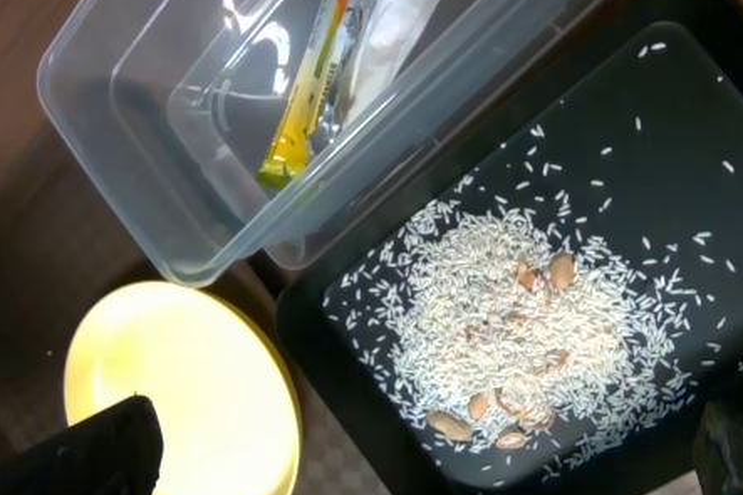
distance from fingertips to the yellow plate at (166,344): 32.5cm
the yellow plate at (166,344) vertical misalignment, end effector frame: 14.2cm down
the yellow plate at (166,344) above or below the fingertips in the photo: above
